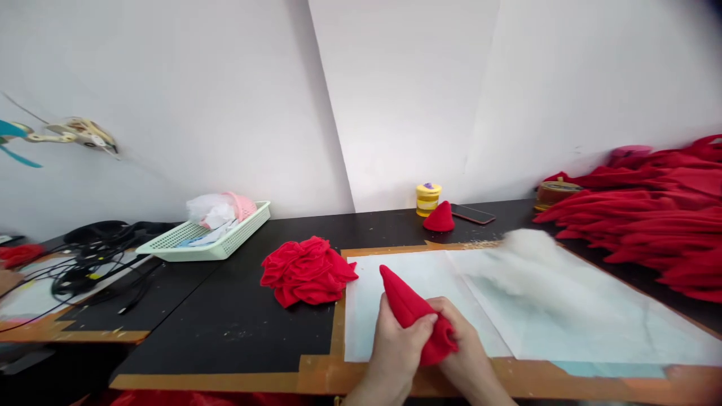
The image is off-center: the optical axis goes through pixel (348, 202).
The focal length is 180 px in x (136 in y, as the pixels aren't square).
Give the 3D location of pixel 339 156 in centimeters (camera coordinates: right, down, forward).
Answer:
(-3.3, -21.2, 61.9)

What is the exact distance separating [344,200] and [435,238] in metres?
0.368

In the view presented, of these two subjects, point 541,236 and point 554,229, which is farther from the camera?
point 554,229

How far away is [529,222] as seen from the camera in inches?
22.91

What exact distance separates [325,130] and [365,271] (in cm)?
56.9

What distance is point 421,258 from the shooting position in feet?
1.513

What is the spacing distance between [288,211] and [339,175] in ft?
1.058

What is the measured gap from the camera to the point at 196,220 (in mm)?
706

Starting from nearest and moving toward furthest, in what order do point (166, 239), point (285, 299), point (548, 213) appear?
point (285, 299)
point (548, 213)
point (166, 239)

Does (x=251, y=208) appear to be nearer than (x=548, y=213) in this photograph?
No

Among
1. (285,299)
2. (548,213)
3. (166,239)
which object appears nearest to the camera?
(285,299)

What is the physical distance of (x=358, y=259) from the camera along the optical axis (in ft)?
1.592

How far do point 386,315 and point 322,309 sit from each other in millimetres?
177

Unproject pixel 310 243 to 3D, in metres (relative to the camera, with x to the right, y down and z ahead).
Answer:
(-0.089, 0.126, 0.414)

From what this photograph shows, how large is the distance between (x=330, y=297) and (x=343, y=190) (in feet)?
1.504

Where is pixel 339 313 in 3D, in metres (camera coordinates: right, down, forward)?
(-0.019, 0.295, 0.354)

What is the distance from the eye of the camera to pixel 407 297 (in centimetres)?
25.5

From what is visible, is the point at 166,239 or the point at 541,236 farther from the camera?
the point at 166,239

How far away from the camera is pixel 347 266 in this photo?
444 millimetres

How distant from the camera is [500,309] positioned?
1.044ft

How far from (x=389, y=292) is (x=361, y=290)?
0.156 metres

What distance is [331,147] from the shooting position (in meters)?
0.604

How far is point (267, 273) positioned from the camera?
1.256 ft
